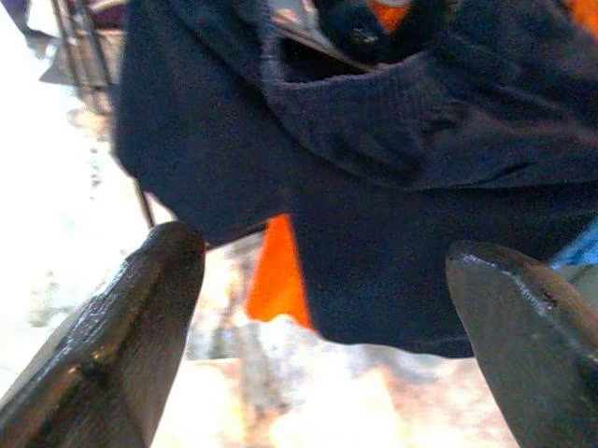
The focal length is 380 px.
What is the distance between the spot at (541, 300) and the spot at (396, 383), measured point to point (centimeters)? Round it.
about 84cm
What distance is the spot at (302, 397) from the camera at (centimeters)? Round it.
about 77cm
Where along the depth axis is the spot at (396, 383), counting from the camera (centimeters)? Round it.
about 82cm
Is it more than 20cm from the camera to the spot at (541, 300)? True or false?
false
